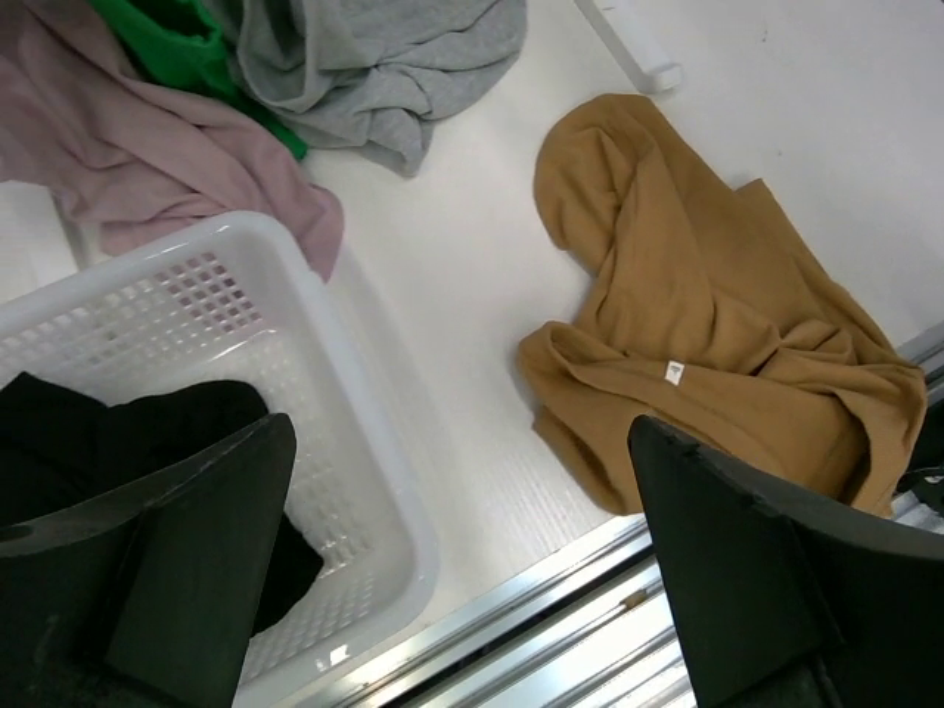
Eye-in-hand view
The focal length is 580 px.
Question: If each half of the frame held a separate inventory, which half's inventory, left or right, would be missing the white basket at pixel column 221, row 301?
Answer: right

Question: Hit the black cloth at pixel column 70, row 449 sideways toward the farthest side edge of the frame. Which way is that, right or left?
Answer: right

